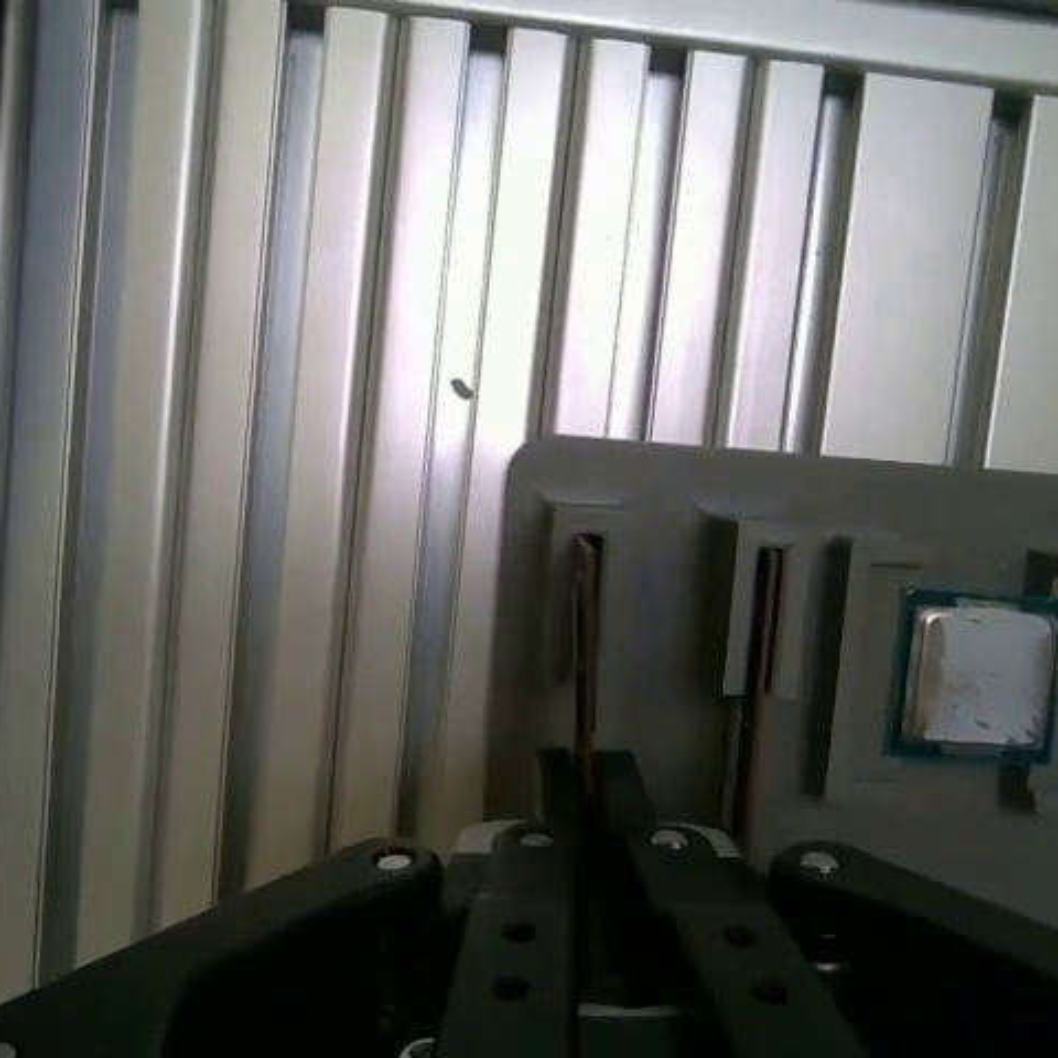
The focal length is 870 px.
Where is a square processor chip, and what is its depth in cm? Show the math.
Location: (975, 655)
Edge pixels: (972, 757), (983, 597)
Size in pixels = √((983 − 972)² + (757 − 597)²) = 160 px
Real size ≈ 3.5 cm
Depth = focal length × real size / size in pixels = 870 × 3.5 / 160 = 19.0 cm
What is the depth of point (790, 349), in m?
0.198
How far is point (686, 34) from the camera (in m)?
0.191
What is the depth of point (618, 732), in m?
0.195
